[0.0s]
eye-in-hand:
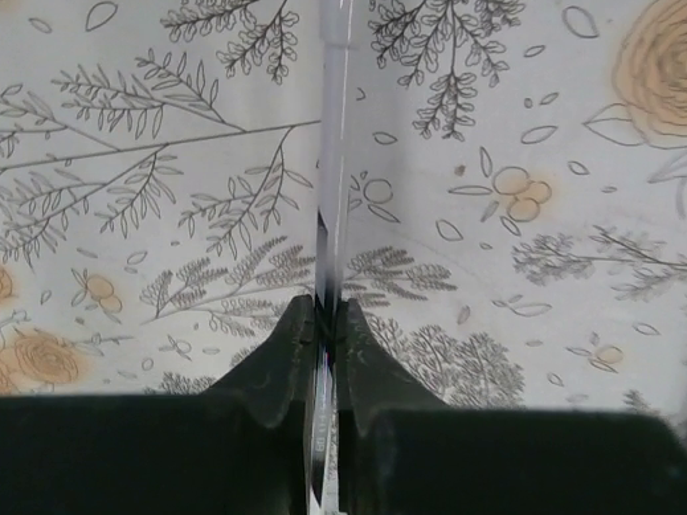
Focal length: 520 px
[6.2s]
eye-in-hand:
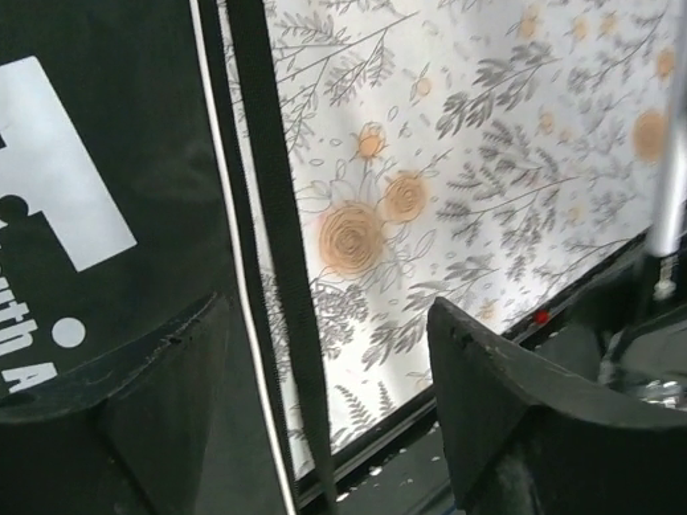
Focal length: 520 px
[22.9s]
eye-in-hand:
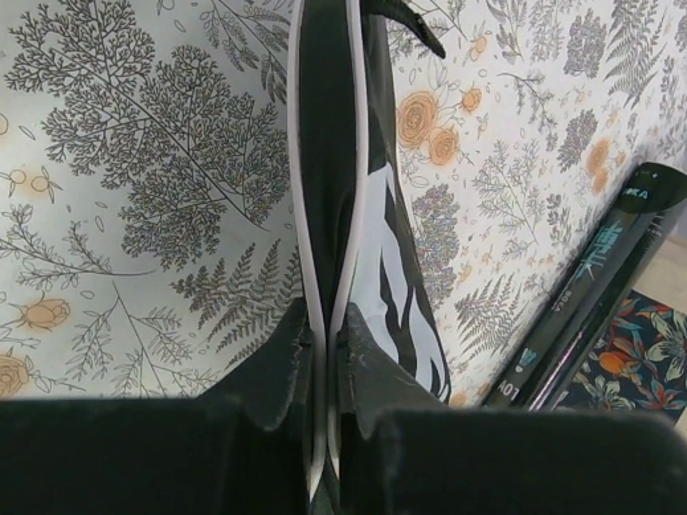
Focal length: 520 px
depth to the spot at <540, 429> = 3 centimetres
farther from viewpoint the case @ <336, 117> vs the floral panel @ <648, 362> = the floral panel
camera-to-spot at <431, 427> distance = 4 centimetres
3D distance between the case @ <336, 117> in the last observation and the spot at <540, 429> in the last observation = 11 centimetres
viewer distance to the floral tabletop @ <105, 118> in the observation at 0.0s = 15 centimetres
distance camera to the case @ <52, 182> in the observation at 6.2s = 20 centimetres
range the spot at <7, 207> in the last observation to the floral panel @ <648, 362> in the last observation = 70 centimetres
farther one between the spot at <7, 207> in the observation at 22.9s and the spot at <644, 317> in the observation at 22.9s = the spot at <644, 317> in the observation at 22.9s
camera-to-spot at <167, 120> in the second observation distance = 22 centimetres
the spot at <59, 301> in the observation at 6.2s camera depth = 20 centimetres
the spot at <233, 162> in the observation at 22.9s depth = 27 centimetres
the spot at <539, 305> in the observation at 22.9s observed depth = 61 centimetres
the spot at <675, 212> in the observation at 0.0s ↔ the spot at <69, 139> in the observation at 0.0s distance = 17 centimetres
